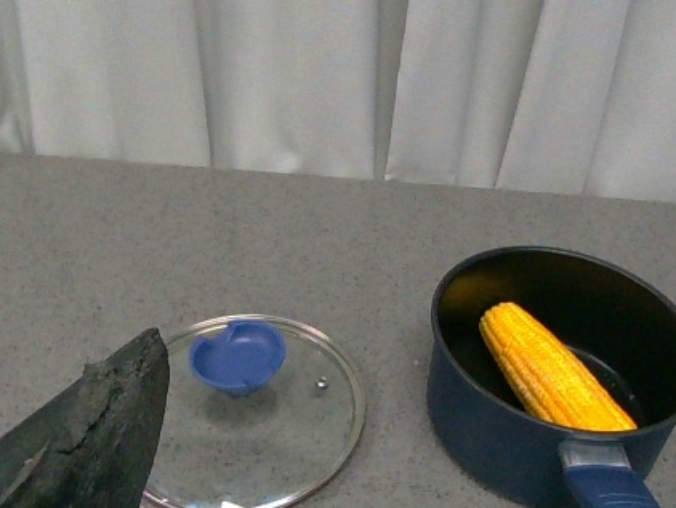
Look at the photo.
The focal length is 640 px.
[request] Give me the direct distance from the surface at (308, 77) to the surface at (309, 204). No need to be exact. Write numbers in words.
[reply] Thirteen centimetres.
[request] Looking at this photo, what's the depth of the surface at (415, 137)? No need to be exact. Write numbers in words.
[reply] Sixty-eight centimetres.
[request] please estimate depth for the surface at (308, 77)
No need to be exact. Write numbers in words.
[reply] Sixty-six centimetres.
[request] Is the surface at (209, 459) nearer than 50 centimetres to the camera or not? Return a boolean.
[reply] True
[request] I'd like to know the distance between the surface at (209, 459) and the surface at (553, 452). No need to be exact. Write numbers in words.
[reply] Twenty-one centimetres.
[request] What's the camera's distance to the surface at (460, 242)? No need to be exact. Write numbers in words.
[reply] Sixty-three centimetres.
